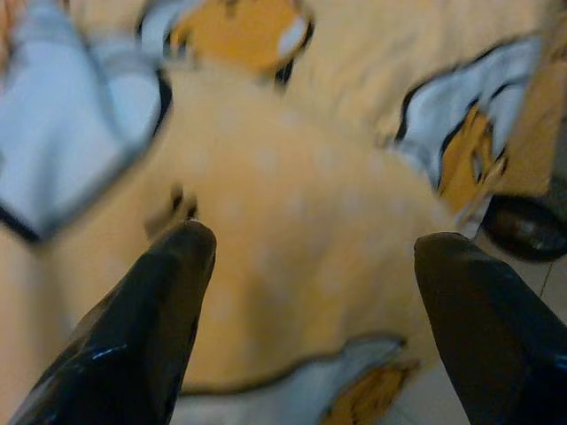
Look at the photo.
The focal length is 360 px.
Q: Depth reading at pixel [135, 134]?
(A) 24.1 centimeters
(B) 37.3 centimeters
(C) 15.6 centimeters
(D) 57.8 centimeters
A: C
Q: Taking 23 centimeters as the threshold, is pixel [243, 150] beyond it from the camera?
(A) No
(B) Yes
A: A
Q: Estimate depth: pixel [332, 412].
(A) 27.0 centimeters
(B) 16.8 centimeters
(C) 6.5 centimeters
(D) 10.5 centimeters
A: A
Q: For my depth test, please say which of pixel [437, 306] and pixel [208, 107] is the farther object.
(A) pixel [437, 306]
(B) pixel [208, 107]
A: B
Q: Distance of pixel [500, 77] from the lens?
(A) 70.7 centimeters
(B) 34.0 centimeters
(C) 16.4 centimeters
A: B
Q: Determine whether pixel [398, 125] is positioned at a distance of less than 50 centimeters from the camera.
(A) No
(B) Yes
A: B
